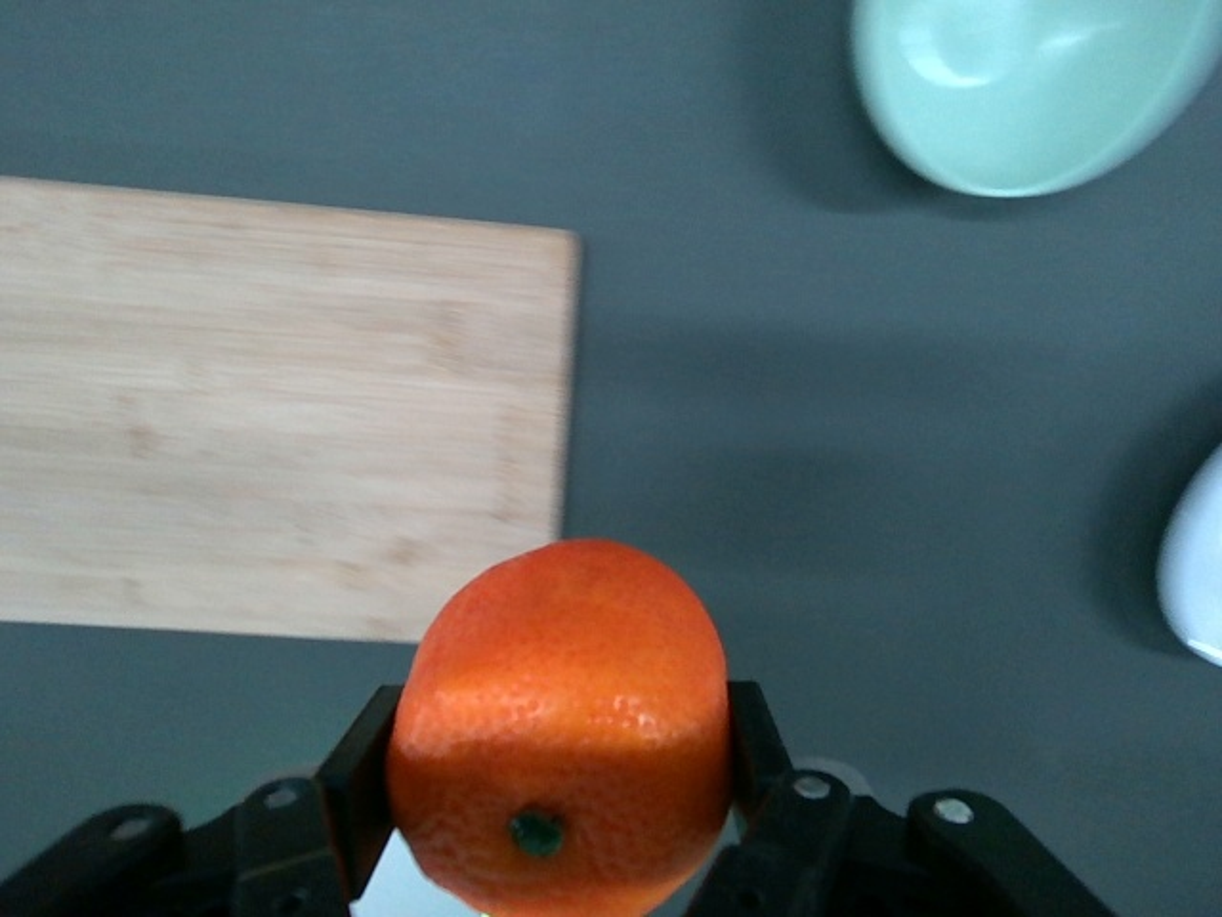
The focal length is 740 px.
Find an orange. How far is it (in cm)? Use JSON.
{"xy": [558, 759], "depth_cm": 11.9}
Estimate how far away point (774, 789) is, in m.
0.112
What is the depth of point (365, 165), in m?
0.331
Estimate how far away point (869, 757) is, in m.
0.509
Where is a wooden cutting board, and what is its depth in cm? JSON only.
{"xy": [281, 415], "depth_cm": 36.9}
